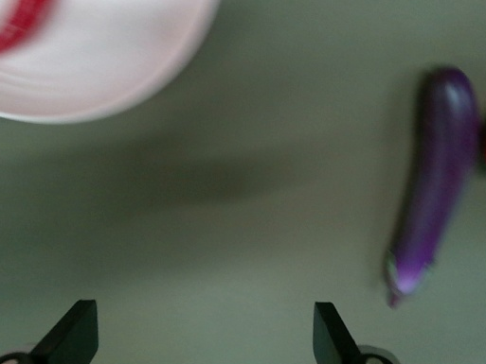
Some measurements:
sideways and vertical correction to aim the gripper at the pink plate near 134,43?

Approximately 49 mm left and 135 mm up.

What's the distance from my viewpoint to the pink plate near 134,43?

The depth is 224 mm.

